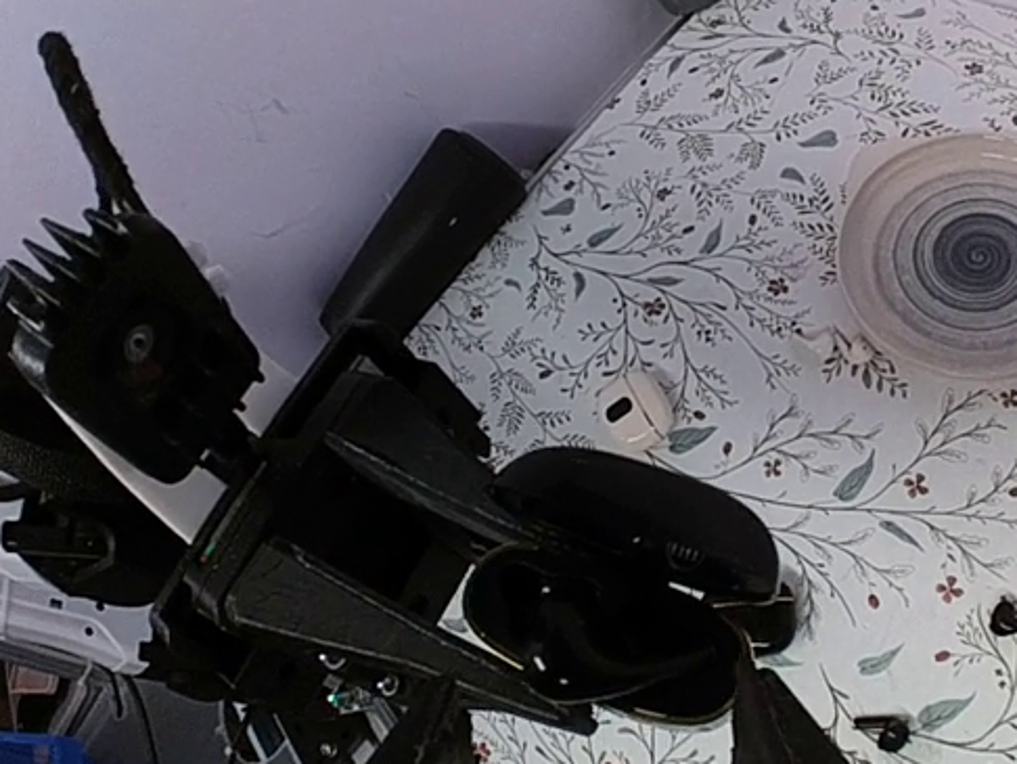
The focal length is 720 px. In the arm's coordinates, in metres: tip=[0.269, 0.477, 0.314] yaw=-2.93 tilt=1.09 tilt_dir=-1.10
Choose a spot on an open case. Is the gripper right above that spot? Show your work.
Open case: pixel (639, 633)
Spot straight below the gripper: (636, 709)
Offset right in the picture ≈ 0.000 m
Offset up in the picture ≈ 0.013 m
Picture right, in the arm's axes = (cos(yaw), sin(yaw)) = (cos(-2.93), sin(-2.93)) = (-0.978, -0.210)
Picture up, in the arm's axes = (-sin(yaw), cos(yaw)) = (0.210, -0.978)
Move = offset right × picture right + offset up × picture up = 0.000 × (-0.978, -0.210) + 0.013 × (0.210, -0.978) = (0.003, -0.013) m
Target = tip + move = (0.269, 0.477) + (0.003, -0.013) = (0.272, 0.464) m
Distance to move = √(0.003² + (-0.013)²) = 0.013 m
Lined up (within 0.02 m)? 0.013 < 0.02, so yes
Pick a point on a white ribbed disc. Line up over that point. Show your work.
White ribbed disc: pixel (982, 254)
Spot straight below the gripper: (636, 709)
Offset right in the picture ≈ 0.132 m
Offset up in the picture ≈ 0.255 m
Picture right, in the arm's axes = (cos(yaw), sin(yaw)) = (cos(-2.93), sin(-2.93)) = (-0.978, -0.210)
Picture up, in the arm's axes = (-sin(yaw), cos(yaw)) = (0.210, -0.978)
Move = offset right × picture right + offset up × picture up = 0.132 × (-0.978, -0.210) + 0.255 × (0.210, -0.978) = (-0.076, -0.277) m
Target = tip + move = (0.269, 0.477) + (-0.076, -0.277) = (0.193, 0.200) m
Distance to move = √((-0.076)² + (-0.277)²) = 0.287 m
Lined up to begin with (within 0.02 m)? 0.287 ≥ 0.02, so no
